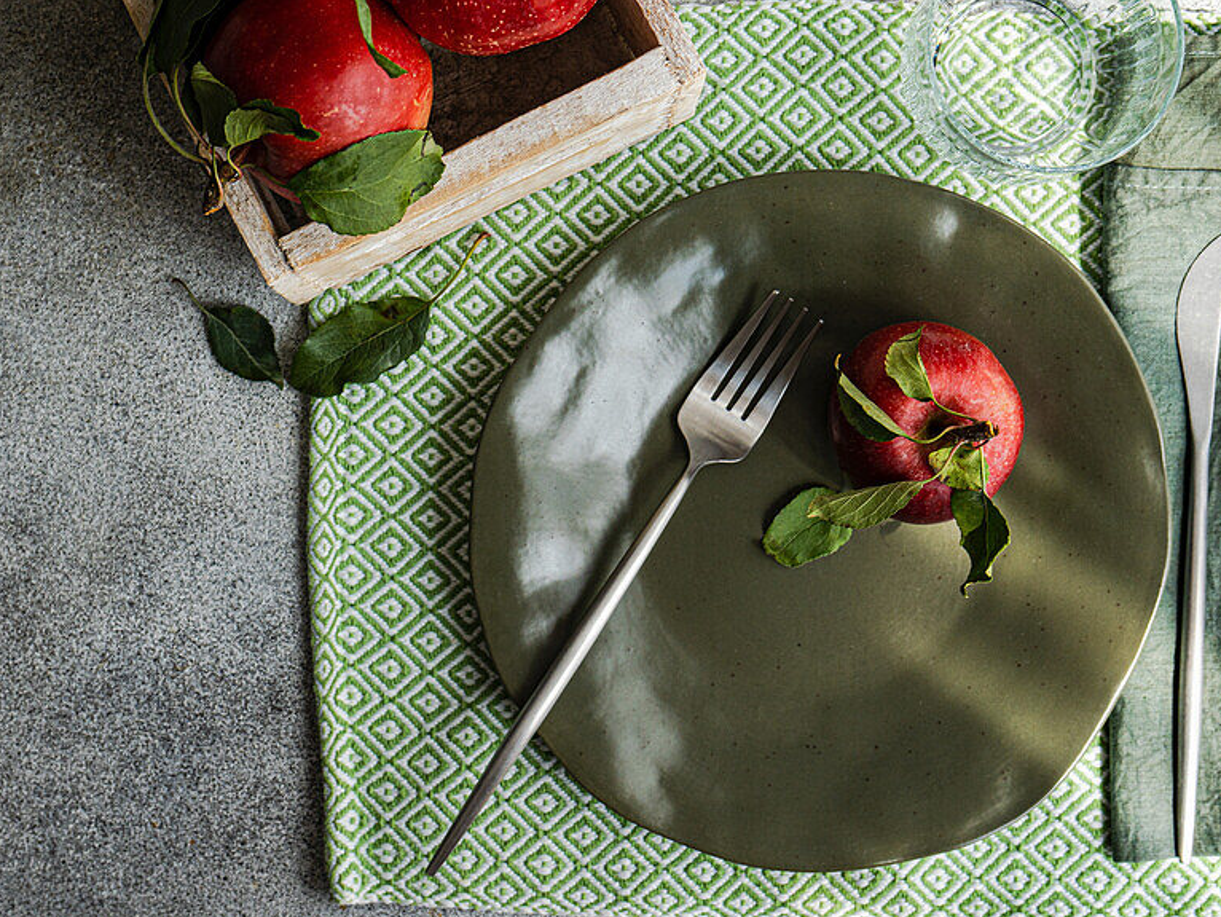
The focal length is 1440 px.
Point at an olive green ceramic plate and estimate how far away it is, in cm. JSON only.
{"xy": [856, 625], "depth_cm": 48.9}
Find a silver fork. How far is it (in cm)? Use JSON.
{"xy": [711, 439], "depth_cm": 48.6}
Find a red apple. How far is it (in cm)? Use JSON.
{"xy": [319, 67], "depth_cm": 40.7}
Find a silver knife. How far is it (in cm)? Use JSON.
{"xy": [1202, 417], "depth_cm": 49.7}
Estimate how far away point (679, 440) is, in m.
0.49
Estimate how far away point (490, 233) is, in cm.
50.9
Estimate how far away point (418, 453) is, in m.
0.51
